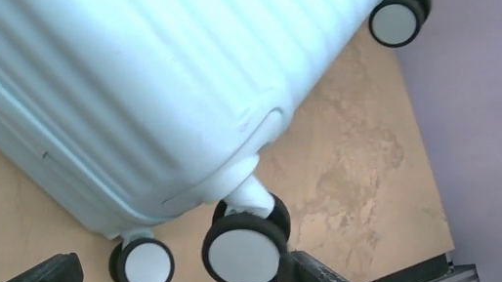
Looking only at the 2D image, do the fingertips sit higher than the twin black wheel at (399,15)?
no
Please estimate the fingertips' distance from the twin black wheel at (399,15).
~16.7 inches
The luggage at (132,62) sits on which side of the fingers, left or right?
left
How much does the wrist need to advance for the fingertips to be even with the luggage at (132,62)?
~4.6 inches
